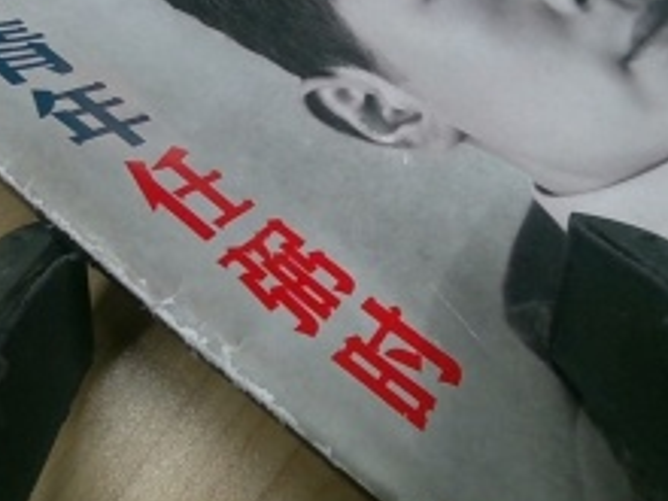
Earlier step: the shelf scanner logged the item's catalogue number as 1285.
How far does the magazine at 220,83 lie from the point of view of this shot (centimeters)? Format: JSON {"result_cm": 10.8}
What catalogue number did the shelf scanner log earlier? The shelf scanner logged catalogue number 1285.
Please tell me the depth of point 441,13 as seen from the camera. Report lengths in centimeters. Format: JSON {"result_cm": 12.9}
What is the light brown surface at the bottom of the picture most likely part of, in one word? Table
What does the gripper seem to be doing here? Picking up a printed booklet
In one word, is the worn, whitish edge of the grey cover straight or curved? Straight
